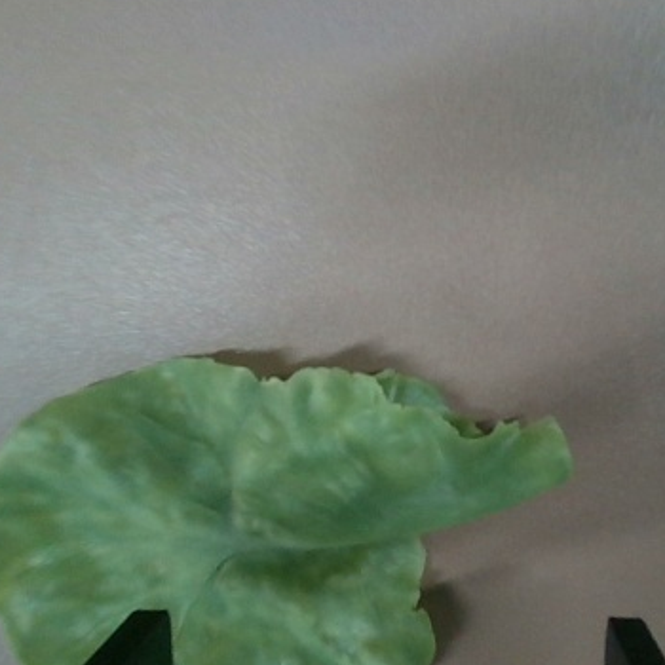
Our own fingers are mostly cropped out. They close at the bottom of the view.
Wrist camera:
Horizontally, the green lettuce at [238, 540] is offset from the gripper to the left.
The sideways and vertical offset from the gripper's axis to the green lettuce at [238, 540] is 3.8 cm to the left and 2.1 cm up.
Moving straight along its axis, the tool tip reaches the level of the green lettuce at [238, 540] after 1.7 cm.
